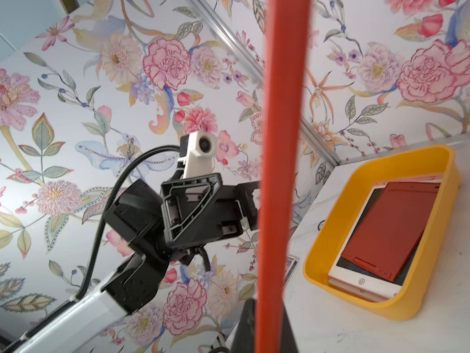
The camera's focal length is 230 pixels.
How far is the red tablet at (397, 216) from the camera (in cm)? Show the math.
Actual size ≈ 22.5 cm
Edge pixels: (366, 269), (419, 182)
Apparent size = √((419 - 366)² + (269 - 182)²) = 102 px
Depth = focal length × actual size / apparent size = 230 × 22.5 / 102 = 50.7 cm
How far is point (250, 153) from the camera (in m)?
0.84
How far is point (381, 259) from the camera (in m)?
0.47
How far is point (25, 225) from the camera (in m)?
0.59
